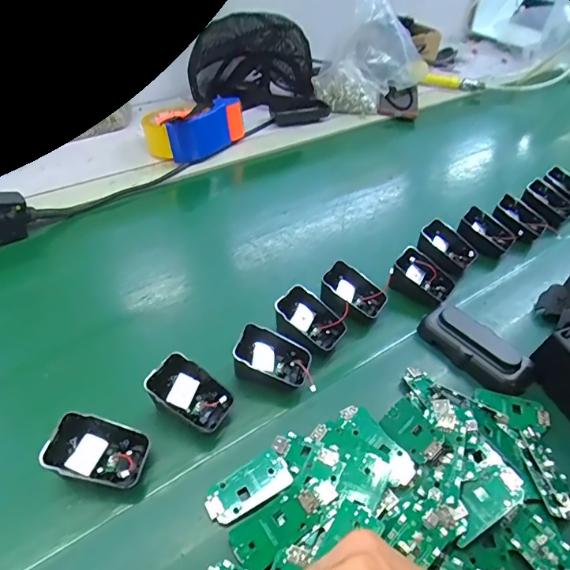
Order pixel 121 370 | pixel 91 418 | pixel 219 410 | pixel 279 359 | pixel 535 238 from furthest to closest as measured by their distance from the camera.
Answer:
1. pixel 535 238
2. pixel 121 370
3. pixel 279 359
4. pixel 219 410
5. pixel 91 418

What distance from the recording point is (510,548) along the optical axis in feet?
1.035

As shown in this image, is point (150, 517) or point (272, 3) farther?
point (272, 3)

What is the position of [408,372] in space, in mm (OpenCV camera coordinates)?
(114, 81, 409)

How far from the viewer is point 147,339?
0.570 meters

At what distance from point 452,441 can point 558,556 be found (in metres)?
0.102

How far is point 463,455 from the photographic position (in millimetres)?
327

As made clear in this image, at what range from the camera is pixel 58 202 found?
0.586m

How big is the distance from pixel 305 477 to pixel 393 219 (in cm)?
40.4

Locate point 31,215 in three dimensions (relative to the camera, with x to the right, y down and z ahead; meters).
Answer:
(-0.311, -0.085, 0.542)

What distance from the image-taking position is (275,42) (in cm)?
85.3

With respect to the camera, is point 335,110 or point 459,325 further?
point 335,110

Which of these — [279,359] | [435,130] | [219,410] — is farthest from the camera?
[435,130]

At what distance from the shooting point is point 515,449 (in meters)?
0.358

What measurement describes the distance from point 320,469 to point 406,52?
72.6cm

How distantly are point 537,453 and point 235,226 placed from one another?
2.046ft

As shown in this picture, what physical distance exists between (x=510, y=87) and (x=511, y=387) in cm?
93.4

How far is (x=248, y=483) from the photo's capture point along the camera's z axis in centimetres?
33.1

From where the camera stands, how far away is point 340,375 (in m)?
0.421

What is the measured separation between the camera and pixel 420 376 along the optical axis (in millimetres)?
408

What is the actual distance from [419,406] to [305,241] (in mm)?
263

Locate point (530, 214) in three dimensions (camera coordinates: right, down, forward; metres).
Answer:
(0.334, -0.096, 0.599)

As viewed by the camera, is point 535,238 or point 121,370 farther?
point 535,238
